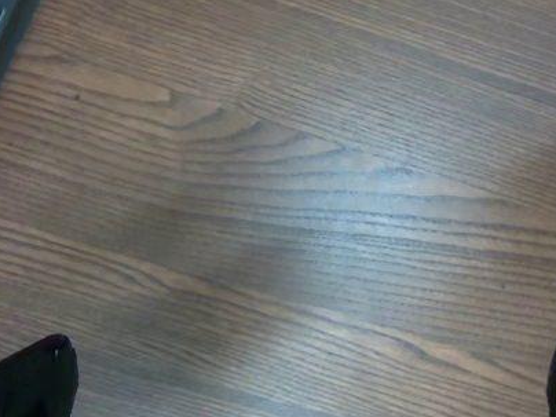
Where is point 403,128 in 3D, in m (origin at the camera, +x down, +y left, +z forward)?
(-0.061, -0.096, 0.334)

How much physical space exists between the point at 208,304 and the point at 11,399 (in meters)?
0.25

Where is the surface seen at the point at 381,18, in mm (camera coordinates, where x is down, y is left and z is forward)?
(-146, -80, 336)

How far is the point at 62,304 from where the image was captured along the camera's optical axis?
0.32 metres

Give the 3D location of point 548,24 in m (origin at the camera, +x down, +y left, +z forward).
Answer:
(-0.148, -0.216, 0.340)

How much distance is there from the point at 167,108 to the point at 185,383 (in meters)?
0.20

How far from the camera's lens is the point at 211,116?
330 mm

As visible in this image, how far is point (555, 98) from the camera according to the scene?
0.34 m

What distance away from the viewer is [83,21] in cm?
32.9

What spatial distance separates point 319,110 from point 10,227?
0.773 ft

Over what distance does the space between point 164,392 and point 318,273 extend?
13.9cm

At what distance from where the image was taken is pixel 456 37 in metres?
0.34

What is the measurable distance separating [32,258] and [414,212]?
278mm

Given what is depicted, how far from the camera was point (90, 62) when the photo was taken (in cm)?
32.8

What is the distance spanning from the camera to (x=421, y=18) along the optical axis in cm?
33.7

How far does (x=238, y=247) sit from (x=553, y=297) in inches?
9.73

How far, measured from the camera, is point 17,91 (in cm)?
32.6

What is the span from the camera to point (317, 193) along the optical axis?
33.1 centimetres
